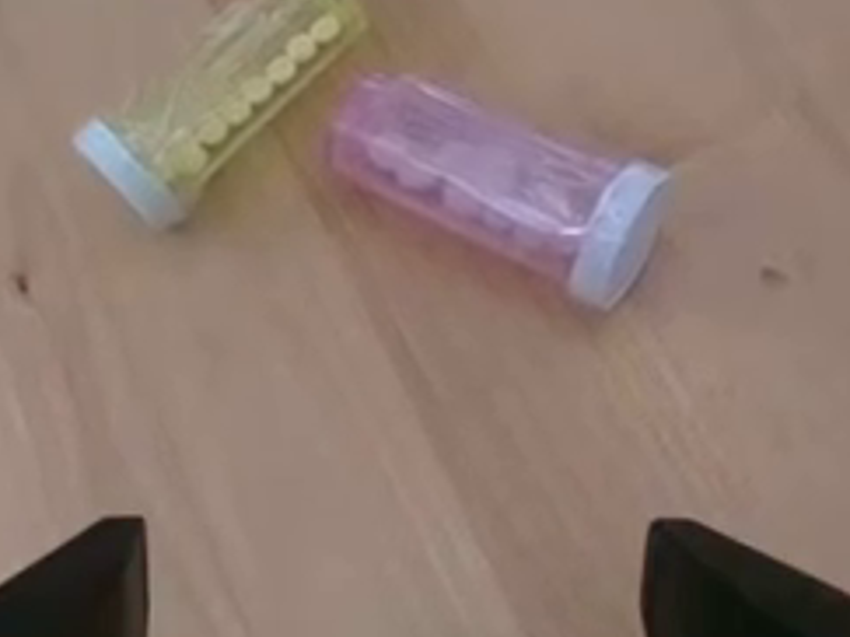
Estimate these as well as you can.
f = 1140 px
> Determine whether the small purple plastic white-capped bottle at (547,204) is narrower than 2 inches.
(1) Yes (2) No
1
> depth from camera for the small purple plastic white-capped bottle at (547,204)
(1) 17 inches (2) 8 inches (3) 35 inches
2
